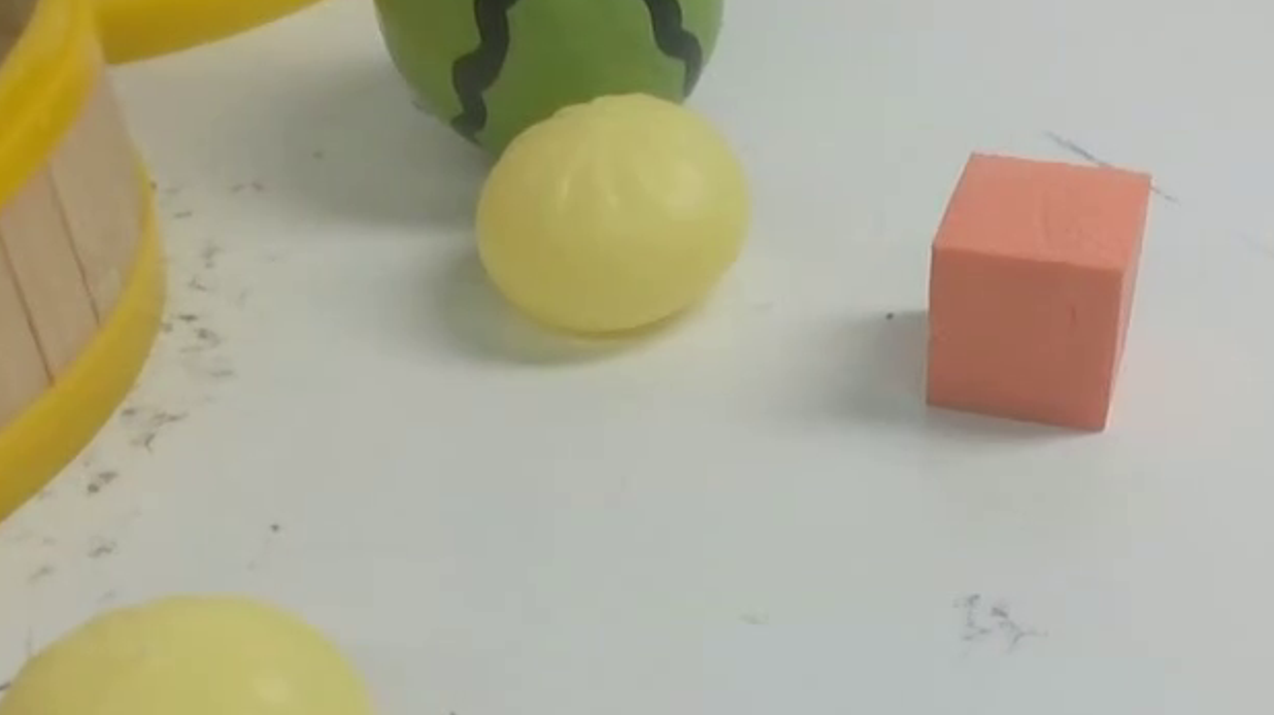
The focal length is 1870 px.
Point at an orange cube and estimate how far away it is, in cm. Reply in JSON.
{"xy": [1037, 248], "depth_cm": 32.3}
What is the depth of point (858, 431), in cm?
34.6
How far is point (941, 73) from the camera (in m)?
0.442
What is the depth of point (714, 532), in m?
0.328
